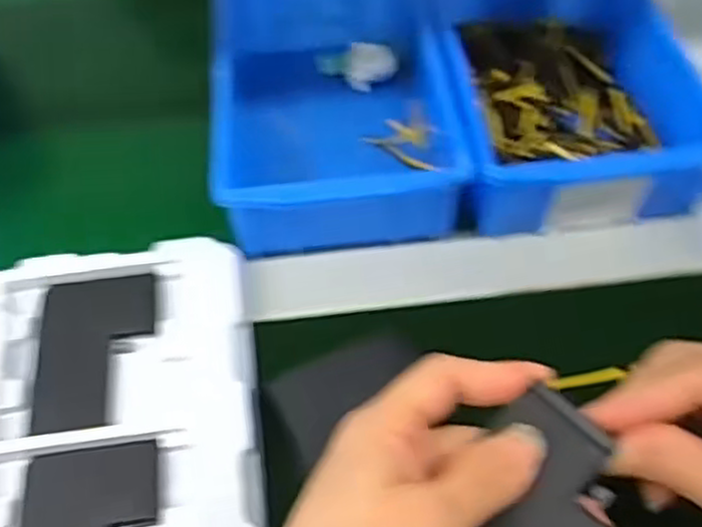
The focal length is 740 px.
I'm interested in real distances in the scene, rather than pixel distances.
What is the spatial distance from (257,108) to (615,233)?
0.837 ft

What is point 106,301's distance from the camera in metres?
0.40

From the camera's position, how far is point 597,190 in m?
0.41

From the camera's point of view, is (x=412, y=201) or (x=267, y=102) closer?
(x=412, y=201)

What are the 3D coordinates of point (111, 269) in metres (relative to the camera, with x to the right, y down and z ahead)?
(-0.134, 0.003, 0.405)

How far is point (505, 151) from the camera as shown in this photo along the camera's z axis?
18.18 inches

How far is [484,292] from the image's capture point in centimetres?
39.5

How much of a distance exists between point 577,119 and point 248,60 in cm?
22.6

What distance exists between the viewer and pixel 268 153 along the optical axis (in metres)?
0.50

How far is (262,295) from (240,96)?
0.589ft

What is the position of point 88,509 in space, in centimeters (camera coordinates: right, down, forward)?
(-12.1, 11.3, 33.1)

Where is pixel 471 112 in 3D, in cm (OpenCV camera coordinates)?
(6.6, -8.3, 41.3)

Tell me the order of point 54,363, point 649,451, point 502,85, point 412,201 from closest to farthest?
point 649,451
point 54,363
point 412,201
point 502,85

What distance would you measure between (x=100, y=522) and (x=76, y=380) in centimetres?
7.6

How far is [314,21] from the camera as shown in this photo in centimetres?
51.5

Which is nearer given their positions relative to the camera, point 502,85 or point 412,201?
point 412,201

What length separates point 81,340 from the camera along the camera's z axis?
383 millimetres

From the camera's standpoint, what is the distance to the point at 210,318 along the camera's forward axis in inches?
15.03

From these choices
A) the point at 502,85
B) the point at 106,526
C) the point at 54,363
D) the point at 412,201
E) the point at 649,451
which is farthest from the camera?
the point at 502,85

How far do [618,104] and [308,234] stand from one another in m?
0.23

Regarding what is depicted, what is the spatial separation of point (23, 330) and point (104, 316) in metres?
0.04

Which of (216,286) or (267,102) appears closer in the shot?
(216,286)

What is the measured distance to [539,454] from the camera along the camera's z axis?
10.43 inches
